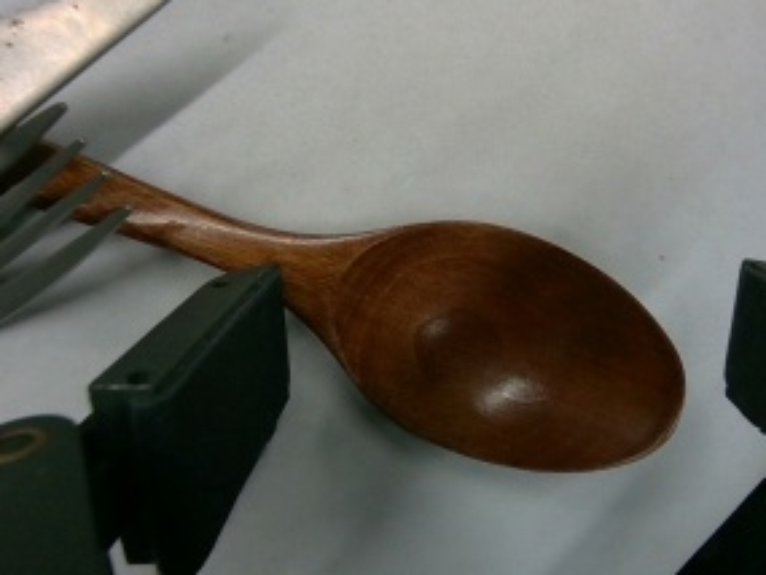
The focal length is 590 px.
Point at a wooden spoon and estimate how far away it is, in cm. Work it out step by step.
Pixel: (485, 334)
Edge pixels: (66, 172), (675, 416)
Size in the image = √((675 - 66)² + (416 - 172)²) = 656 px
Physical size ≈ 11.2 cm
Depth = focal length × physical size / size in the image = 590 × 11.2 / 656 = 10.1 cm
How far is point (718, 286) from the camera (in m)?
0.129
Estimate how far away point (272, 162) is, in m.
0.109
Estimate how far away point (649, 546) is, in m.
0.126
